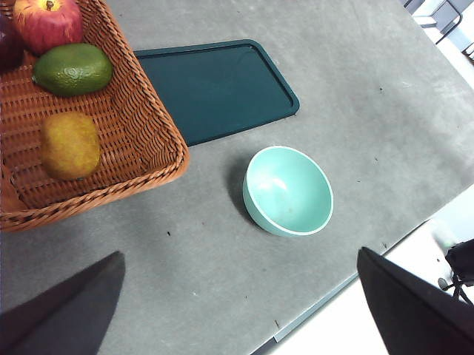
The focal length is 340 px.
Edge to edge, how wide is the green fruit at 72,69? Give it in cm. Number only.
5.6
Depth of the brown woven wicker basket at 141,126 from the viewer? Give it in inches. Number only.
15.4
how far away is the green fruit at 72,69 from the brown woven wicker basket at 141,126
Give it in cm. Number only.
9.1
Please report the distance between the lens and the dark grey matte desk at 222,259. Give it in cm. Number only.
38.9
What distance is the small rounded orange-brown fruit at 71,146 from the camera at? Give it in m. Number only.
0.322
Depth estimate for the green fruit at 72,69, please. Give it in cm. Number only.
36.3
